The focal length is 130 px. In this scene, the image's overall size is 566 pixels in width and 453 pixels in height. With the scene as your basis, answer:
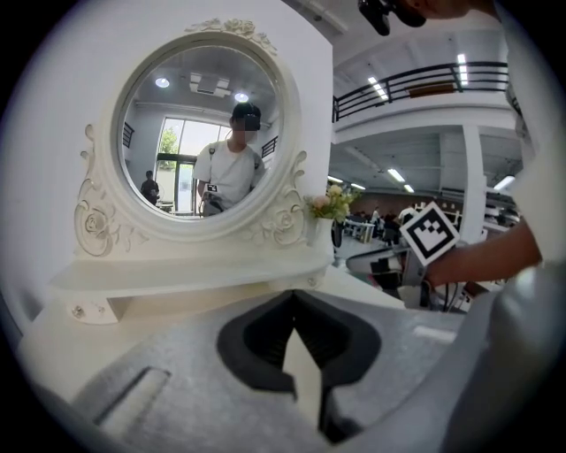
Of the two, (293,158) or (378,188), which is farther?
(378,188)

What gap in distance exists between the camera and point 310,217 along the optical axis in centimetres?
48.3

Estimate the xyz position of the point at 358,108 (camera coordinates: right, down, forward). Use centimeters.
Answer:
(139.4, -229.0, 196.2)

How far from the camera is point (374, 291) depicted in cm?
35.5

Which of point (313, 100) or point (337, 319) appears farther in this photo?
point (313, 100)

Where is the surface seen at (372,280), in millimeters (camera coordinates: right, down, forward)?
(177, 119, 239)

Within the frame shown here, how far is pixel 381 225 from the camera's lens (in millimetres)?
4633

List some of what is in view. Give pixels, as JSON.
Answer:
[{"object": "knob", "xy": [78, 310]}, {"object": "mirror", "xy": [199, 137]}]

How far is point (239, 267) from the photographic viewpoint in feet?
0.95

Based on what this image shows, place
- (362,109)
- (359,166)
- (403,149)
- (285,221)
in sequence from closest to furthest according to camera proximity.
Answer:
(285,221) → (362,109) → (403,149) → (359,166)

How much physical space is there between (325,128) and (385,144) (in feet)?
9.91

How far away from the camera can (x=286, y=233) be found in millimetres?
419

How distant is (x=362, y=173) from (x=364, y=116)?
8.740ft

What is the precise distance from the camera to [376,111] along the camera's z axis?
1.56 meters

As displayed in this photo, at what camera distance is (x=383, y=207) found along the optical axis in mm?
4657

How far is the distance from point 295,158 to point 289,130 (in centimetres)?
8.8

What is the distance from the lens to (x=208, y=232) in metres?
0.29

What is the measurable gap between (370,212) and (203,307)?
5.86 m
